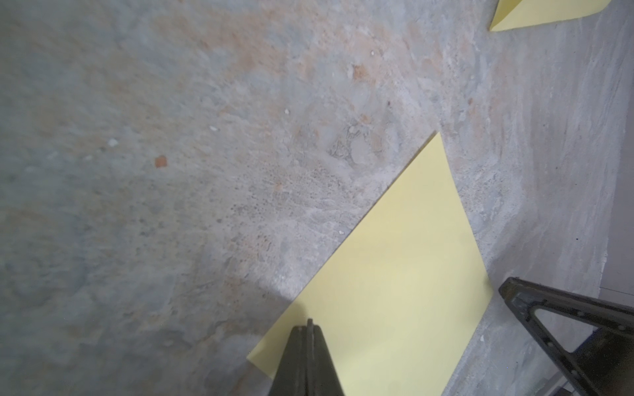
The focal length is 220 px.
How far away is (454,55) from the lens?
0.12m

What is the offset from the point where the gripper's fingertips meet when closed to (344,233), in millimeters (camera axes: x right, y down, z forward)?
(16, -39, 3)

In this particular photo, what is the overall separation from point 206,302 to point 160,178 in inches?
1.57

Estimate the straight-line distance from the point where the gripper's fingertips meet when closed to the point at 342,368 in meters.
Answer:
0.03

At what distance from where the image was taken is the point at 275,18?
0.08 meters

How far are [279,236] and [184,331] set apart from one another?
4.2cm

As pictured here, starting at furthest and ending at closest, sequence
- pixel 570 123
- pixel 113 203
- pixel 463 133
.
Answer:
pixel 570 123 > pixel 463 133 > pixel 113 203

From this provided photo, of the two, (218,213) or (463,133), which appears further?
(463,133)

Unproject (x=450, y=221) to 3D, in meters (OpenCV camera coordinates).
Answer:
(0.087, 0.009, 0.136)

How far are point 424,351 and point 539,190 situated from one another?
17.6 cm

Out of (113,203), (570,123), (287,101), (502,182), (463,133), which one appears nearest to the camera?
(113,203)

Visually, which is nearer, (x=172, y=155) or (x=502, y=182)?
(x=172, y=155)

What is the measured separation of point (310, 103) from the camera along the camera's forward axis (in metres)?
0.09

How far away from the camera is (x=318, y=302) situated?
95 millimetres

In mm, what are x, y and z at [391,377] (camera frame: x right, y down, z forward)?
(46, 89, 122)

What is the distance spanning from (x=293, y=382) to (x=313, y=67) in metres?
0.10

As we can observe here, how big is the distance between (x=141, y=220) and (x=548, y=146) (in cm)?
29.8

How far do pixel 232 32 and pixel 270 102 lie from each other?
0.02m

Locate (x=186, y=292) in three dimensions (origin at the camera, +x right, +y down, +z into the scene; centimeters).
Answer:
(-3.9, 2.6, 7.1)

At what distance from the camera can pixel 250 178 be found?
0.08 metres

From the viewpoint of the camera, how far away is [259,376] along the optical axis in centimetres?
8.4

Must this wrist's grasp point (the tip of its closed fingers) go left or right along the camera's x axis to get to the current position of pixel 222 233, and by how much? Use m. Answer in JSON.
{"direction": "left", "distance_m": 0.029}

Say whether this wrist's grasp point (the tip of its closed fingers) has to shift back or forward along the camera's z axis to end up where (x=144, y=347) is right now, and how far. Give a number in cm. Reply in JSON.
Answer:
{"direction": "back", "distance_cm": 2.9}

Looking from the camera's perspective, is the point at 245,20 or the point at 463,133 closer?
the point at 245,20

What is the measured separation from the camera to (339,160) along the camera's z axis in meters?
0.09

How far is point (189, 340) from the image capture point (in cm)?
7.2

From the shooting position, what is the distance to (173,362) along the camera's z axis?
0.07m
